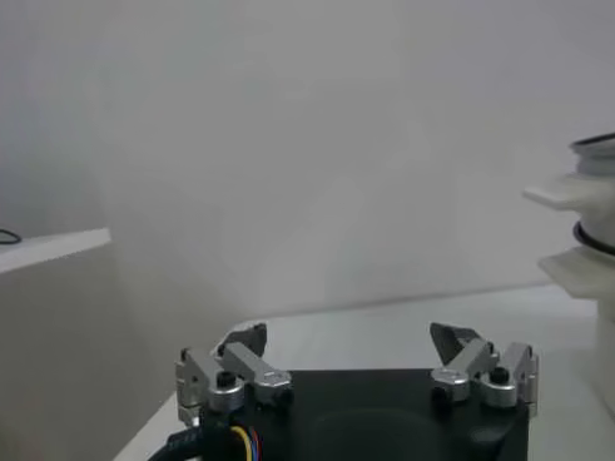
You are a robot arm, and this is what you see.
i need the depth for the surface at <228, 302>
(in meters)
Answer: 0.740 meters
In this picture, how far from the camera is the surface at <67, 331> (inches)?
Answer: 32.9 inches
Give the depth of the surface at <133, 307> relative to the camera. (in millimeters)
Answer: 788 millimeters
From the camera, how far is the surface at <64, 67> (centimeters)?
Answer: 72.8 centimeters
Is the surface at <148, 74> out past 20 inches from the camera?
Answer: yes
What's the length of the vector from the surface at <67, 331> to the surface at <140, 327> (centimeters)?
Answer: 16.9 centimeters
